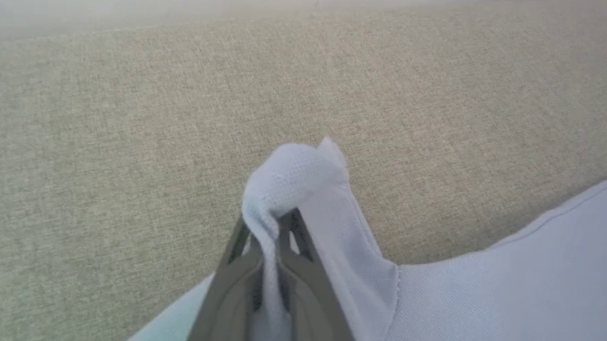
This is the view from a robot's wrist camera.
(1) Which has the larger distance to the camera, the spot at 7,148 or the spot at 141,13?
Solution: the spot at 141,13
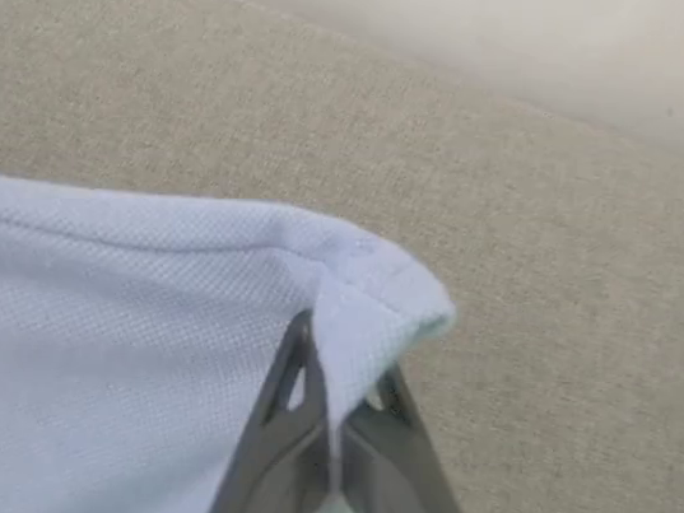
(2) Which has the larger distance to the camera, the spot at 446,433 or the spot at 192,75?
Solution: the spot at 192,75
